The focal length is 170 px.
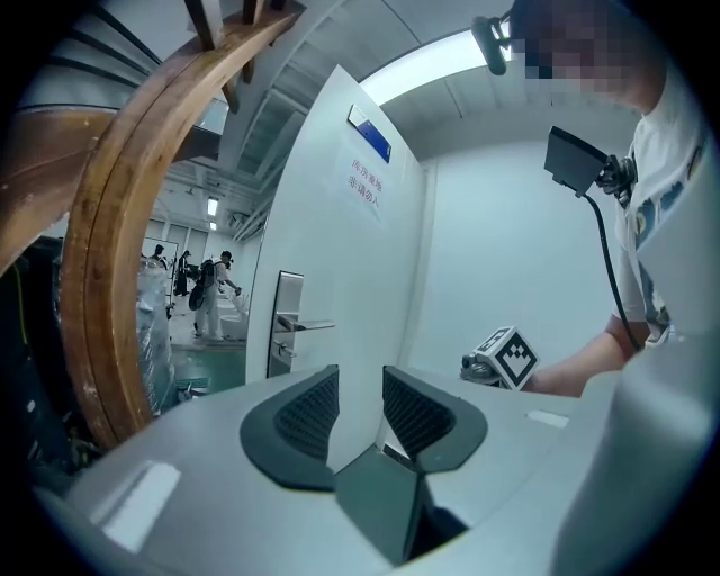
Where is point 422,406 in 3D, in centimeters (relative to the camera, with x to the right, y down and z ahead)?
(2.8, 5.4, 6.4)

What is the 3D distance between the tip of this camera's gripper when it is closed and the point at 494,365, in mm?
167

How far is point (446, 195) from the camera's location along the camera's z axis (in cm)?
94.9

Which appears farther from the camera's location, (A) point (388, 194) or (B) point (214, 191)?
(B) point (214, 191)

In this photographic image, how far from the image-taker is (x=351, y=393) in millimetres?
681

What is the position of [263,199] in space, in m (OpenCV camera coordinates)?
(-1.795, -1.603, 2.720)

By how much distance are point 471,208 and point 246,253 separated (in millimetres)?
4153

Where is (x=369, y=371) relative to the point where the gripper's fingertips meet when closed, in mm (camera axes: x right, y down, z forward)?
(37, 365, 659)

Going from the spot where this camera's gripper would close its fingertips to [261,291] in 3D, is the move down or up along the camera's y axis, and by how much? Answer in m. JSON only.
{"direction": "up", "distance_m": 0.038}

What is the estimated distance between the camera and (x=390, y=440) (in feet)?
3.05

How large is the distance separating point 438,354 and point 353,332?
569mm

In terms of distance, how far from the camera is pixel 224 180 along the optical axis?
2091 millimetres

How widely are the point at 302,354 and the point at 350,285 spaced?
11.17 inches

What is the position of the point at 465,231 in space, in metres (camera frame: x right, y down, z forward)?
(0.605, -0.315, 0.866)

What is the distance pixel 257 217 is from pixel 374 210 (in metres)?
3.42

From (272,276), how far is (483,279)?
95.4 centimetres

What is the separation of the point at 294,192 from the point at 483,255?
932 millimetres

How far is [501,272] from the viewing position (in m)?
0.73

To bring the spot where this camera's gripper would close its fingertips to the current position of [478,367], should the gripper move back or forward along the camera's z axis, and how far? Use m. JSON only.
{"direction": "forward", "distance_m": 0.082}

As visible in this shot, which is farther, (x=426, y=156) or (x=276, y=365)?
(x=426, y=156)

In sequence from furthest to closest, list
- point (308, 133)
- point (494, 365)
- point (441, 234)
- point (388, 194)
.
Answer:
point (441, 234), point (388, 194), point (308, 133), point (494, 365)

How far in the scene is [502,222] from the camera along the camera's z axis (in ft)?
2.42

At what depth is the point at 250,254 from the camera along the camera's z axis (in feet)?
11.20

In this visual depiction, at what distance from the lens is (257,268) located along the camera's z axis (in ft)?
1.18

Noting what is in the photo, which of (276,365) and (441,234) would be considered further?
(441,234)

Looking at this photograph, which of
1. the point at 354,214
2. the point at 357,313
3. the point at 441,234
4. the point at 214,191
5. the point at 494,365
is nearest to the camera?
the point at 494,365

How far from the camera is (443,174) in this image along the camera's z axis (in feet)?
3.16
